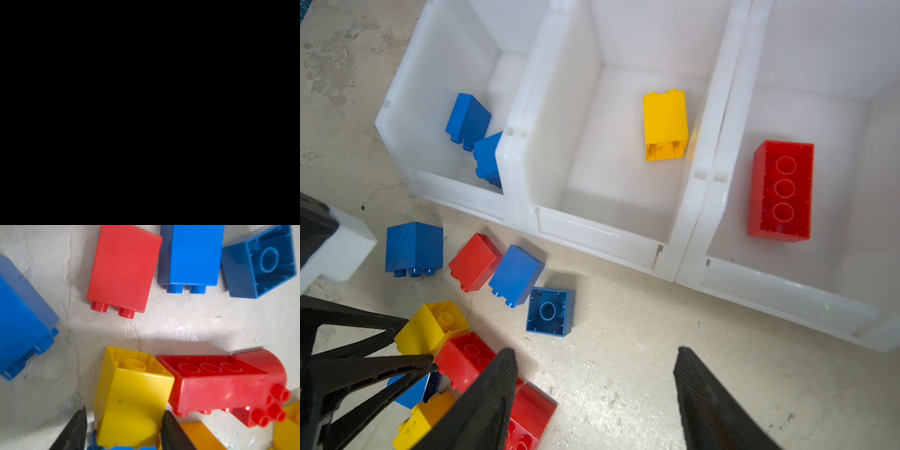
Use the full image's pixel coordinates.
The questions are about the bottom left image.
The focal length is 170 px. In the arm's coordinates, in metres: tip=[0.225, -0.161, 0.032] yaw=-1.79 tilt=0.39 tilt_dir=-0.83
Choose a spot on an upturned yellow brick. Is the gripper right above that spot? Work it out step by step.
Upturned yellow brick: pixel (132, 392)
Going straight down, the gripper lands at: (123, 422)
Offset right in the picture ≈ 0.002 m
Offset up in the picture ≈ 0.021 m
Picture right, in the arm's axes = (cos(yaw), sin(yaw)) = (cos(-1.79), sin(-1.79)) = (-0.217, -0.976)
Picture up, in the arm's axes = (-sin(yaw), cos(yaw)) = (0.976, -0.217)
Move = offset right × picture right + offset up × picture up = 0.002 × (-0.217, -0.976) + 0.021 × (0.976, -0.217) = (0.020, -0.007) m
Target = tip + move = (0.225, -0.161) + (0.020, -0.007) = (0.245, -0.168) m
Length of the move = √(0.020² + (-0.007)²) = 0.021 m
Lined up (within 0.02 m)? 0.021 ≥ 0.02, so no
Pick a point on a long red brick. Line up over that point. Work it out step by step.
Long red brick: pixel (217, 384)
Going straight down, the gripper lands at: (123, 422)
Offset right in the picture ≈ 0.052 m
Offset up in the picture ≈ 0.019 m
Picture right, in the arm's axes = (cos(yaw), sin(yaw)) = (cos(-1.79), sin(-1.79)) = (-0.217, -0.976)
Picture up, in the arm's axes = (-sin(yaw), cos(yaw)) = (0.976, -0.217)
Move = offset right × picture right + offset up × picture up = 0.052 × (-0.217, -0.976) + 0.019 × (0.976, -0.217) = (0.007, -0.055) m
Target = tip + move = (0.225, -0.161) + (0.007, -0.055) = (0.232, -0.216) m
Length of the move = √(0.007² + (-0.055)²) = 0.055 m
Lined up before moving (within 0.02 m)? 0.055 ≥ 0.02, so no
